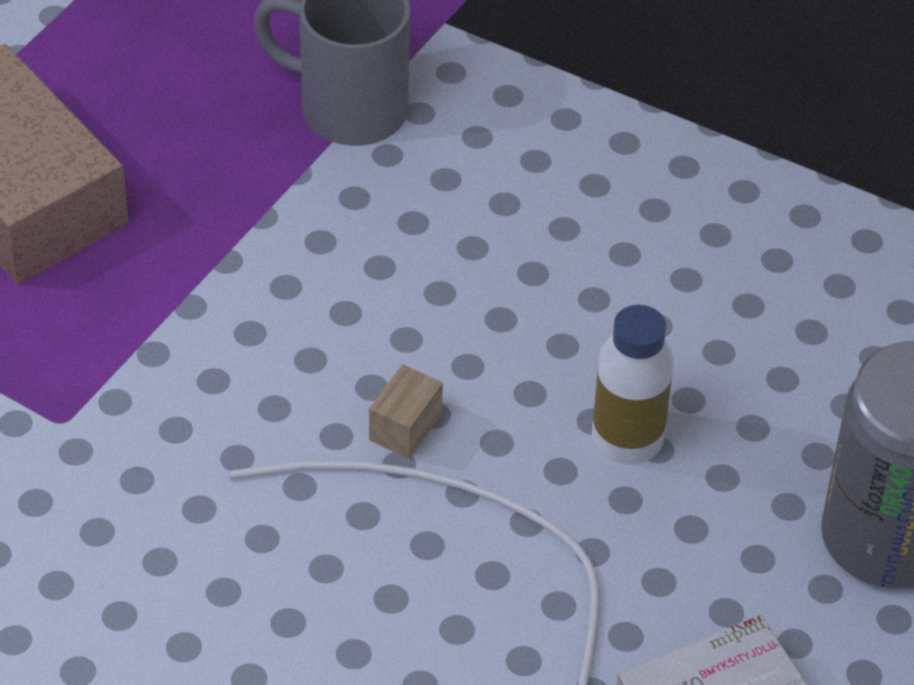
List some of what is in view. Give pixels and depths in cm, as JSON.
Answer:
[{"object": "box", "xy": [49, 176], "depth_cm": 180.1}]

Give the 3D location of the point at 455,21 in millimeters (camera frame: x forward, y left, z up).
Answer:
(2465, 1, 271)

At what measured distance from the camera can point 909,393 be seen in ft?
5.256

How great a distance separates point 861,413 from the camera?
159.9cm

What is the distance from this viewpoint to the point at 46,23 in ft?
6.449

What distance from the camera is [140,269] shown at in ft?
6.002

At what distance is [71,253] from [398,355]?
220 millimetres

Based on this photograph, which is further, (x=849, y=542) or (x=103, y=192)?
(x=103, y=192)

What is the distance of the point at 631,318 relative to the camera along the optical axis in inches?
66.05

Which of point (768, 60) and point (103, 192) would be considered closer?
point (103, 192)

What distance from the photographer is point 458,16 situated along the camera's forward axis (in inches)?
96.80

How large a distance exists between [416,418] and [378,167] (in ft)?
0.763

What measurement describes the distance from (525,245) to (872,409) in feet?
1.079

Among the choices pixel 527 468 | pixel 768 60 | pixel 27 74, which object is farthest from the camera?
pixel 768 60

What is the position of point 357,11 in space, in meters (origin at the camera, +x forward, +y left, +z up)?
(1.899, 0.065, 0.215)

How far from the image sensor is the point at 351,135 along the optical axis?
1893mm

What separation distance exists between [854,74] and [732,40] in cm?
10.4

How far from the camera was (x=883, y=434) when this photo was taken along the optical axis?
5.212 ft
